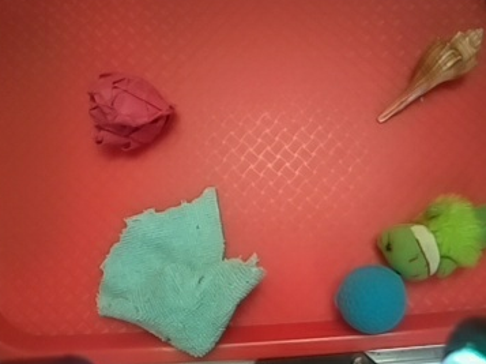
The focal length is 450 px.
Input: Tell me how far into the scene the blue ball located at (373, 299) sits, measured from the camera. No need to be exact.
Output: 0.26 m
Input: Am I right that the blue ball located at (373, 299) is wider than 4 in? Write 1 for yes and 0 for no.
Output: 0
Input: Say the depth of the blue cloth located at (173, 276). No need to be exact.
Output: 0.26 m
